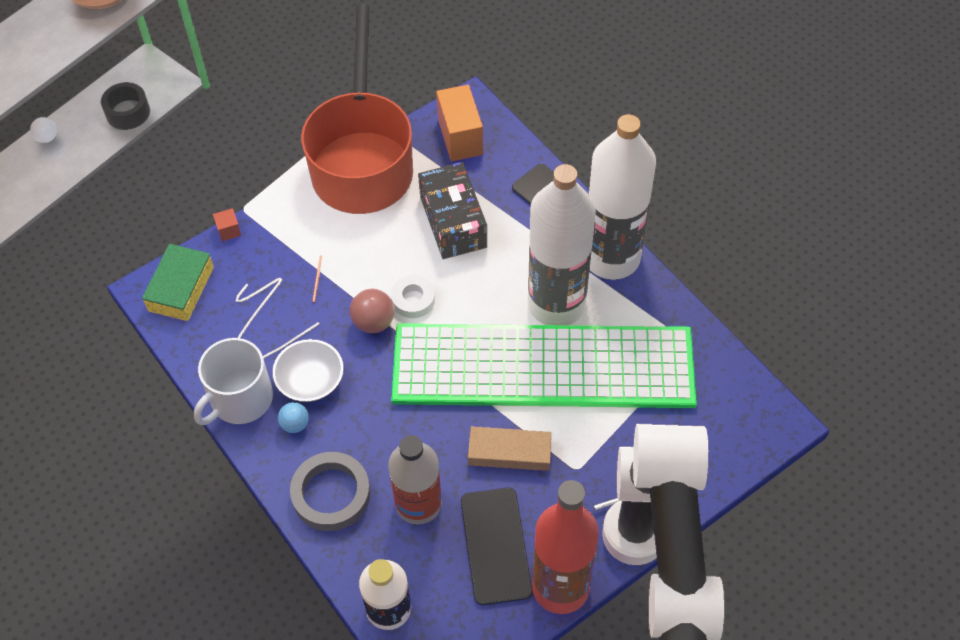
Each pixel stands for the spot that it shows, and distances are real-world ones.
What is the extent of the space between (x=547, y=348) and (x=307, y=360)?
0.351 m

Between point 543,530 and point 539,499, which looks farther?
point 539,499

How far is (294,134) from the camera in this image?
9.821 feet

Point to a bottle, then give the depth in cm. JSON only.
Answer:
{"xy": [385, 594], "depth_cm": 161.0}

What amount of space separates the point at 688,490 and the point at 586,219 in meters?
0.507

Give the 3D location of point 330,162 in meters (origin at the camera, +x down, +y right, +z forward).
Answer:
(-0.254, -0.241, 2.098)

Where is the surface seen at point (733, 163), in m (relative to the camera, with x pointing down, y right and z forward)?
(-0.352, 0.571, 2.932)

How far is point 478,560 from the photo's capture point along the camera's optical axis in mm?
1736

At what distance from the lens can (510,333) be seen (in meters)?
1.909

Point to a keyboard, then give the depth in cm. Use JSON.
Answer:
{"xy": [543, 365], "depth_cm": 188.4}

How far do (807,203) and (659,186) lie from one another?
326 millimetres

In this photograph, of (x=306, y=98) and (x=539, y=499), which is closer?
(x=539, y=499)

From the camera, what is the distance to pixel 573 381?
6.121 feet

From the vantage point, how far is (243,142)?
2.983m

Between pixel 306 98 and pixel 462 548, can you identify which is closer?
pixel 462 548

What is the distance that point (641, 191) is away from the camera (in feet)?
5.915

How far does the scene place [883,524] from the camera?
2.472m

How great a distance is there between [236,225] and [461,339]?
0.402 meters

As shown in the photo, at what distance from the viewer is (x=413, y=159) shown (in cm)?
210.4
